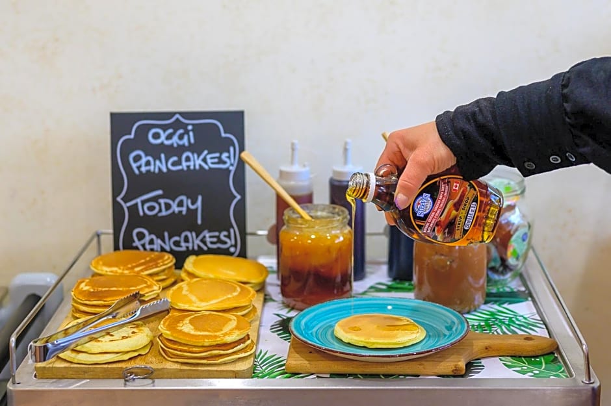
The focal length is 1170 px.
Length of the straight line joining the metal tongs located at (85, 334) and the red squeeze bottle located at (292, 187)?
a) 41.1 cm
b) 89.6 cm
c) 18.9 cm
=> a
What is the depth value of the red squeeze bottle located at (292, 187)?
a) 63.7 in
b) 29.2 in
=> a
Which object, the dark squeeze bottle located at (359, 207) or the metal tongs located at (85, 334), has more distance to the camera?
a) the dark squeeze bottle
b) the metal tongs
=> a
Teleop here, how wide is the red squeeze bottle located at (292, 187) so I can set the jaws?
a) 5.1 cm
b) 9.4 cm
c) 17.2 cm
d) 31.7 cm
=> a
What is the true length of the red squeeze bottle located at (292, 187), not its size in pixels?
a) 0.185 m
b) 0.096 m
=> a
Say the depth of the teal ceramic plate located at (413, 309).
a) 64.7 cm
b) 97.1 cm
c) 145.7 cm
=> c
